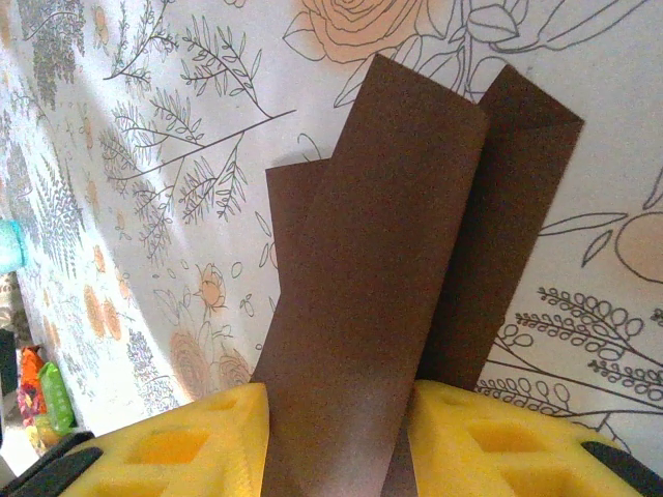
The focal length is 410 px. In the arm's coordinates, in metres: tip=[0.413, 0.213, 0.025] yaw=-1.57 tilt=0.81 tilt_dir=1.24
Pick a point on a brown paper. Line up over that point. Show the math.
Brown paper: at (337, 367)
Where the gripper would land: (339, 402)
Offset right in the picture ~ 0.004 m
Offset up in the picture ~ 0.012 m
Picture right, in the arm's axes = (cos(yaw), sin(yaw)) = (cos(-1.57), sin(-1.57)) = (0.001, -1.000)
Picture up, in the arm's axes = (-sin(yaw), cos(yaw)) = (1.000, 0.001)
Move = offset right * picture right + offset up * picture up = 0.004 * (0.001, -1.000) + 0.012 * (1.000, 0.001) = (0.012, -0.004) m
Goal = tip + move = (0.413, 0.213) + (0.012, -0.004) = (0.425, 0.209) m
Length of the move = sqrt(0.012**2 + (-0.004)**2) = 0.013 m
Lined up before the move (within 0.02 m)? 0.013 < 0.02, so yes
